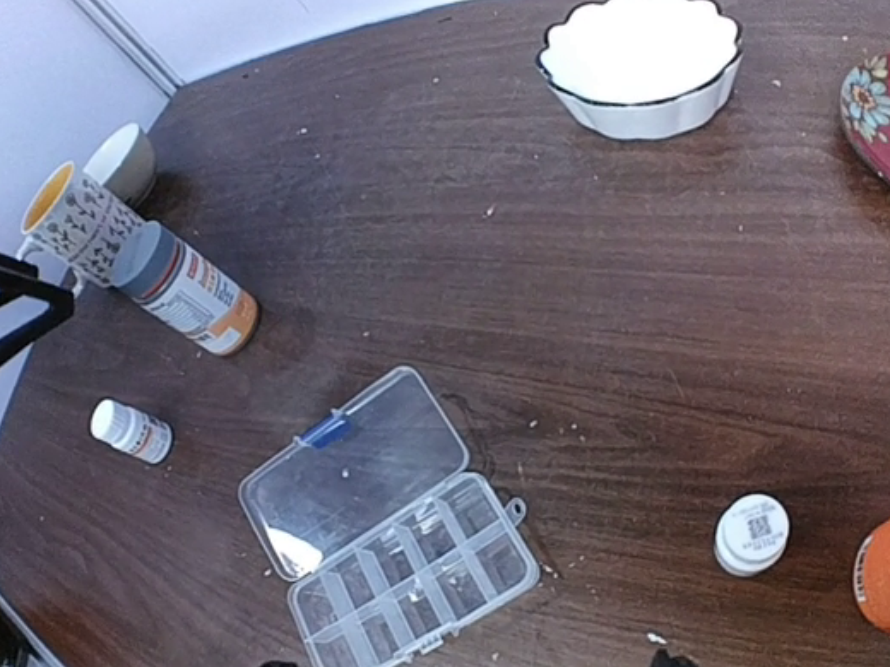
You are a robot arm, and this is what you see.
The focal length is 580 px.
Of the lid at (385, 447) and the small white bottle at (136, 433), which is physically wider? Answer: the lid
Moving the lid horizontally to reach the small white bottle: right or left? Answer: left
